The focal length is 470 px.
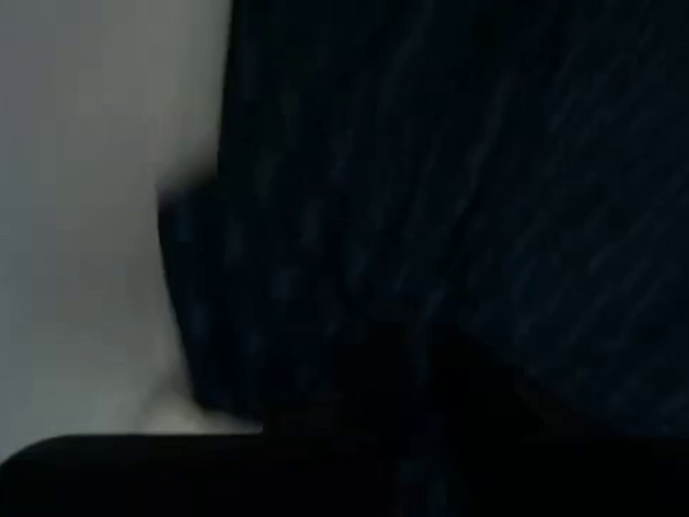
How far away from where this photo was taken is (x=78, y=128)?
13.8 centimetres

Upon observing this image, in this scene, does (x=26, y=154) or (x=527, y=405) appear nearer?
(x=527, y=405)

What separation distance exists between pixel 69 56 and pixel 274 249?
0.256 feet

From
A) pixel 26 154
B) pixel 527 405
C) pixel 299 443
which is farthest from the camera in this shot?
pixel 26 154

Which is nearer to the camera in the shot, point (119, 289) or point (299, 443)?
point (299, 443)

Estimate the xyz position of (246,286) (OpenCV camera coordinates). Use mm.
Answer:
(-30, 9, 148)

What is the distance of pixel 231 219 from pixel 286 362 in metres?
0.048

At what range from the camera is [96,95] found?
13.9 centimetres

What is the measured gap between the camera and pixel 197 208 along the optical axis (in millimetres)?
146

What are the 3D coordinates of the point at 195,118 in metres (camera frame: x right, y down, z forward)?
(-0.045, -0.043, 0.145)

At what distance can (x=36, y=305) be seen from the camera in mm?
138

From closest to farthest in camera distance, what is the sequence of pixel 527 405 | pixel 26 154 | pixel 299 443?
pixel 299 443
pixel 527 405
pixel 26 154

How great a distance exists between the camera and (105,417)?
144 millimetres

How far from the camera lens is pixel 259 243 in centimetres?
14.8

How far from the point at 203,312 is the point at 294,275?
30 millimetres

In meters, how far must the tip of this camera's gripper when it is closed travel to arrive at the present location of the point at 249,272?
0.065

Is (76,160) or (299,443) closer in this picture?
(299,443)

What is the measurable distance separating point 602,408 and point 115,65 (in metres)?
0.205

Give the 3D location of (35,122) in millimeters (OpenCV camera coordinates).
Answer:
(-86, -38, 136)

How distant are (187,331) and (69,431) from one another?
4.4 centimetres

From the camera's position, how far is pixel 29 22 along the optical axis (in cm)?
13.4

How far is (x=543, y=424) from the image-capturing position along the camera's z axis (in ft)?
0.193

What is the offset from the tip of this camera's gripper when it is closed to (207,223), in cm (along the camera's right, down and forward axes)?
(-6.1, -3.1, 3.8)

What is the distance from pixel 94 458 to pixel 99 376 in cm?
12.2

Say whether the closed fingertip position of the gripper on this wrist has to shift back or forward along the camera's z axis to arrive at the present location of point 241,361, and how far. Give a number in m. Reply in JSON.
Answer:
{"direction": "forward", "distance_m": 0.041}

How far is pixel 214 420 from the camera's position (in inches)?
5.92
